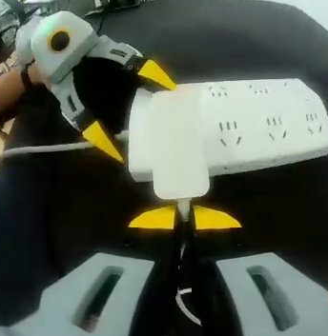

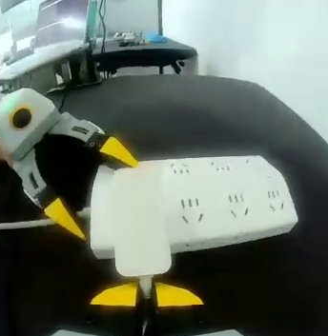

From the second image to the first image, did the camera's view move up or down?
Down.
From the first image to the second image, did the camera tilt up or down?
Up.
